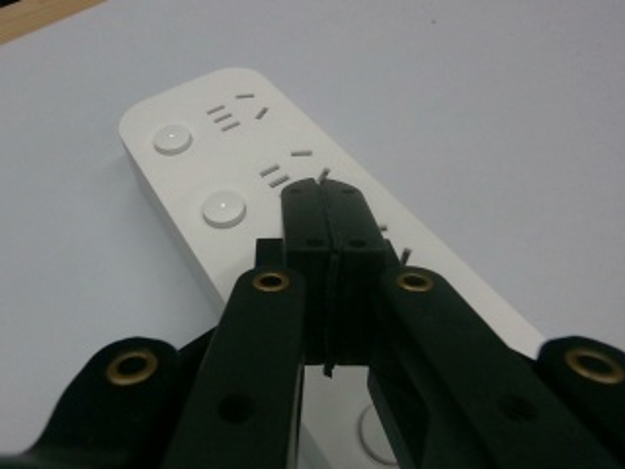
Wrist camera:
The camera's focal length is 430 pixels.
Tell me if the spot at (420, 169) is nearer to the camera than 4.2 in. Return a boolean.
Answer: False
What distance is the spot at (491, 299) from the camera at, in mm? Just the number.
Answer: 125
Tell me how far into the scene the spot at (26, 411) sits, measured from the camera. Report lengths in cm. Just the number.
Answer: 13.5
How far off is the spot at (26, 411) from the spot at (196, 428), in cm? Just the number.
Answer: 12.6
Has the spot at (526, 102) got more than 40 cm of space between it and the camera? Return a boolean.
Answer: False
